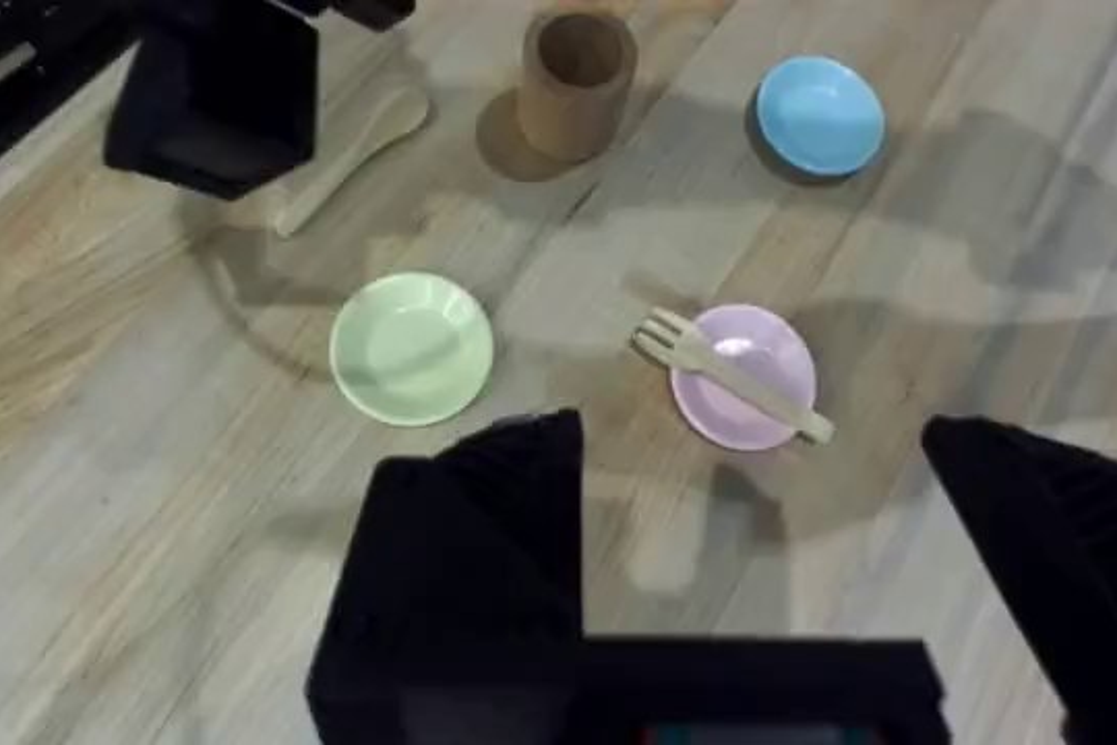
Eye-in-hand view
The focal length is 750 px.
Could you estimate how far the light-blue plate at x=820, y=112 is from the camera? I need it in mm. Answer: Roughly 453 millimetres
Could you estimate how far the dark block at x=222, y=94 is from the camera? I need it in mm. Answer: Roughly 195 millimetres
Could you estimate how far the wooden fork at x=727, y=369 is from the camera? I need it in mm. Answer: Roughly 389 millimetres
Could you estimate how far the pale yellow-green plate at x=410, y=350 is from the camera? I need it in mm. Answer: Roughly 379 millimetres
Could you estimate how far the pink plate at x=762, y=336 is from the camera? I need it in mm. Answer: Roughly 406 millimetres
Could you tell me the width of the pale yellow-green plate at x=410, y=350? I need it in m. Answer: Roughly 0.079 metres
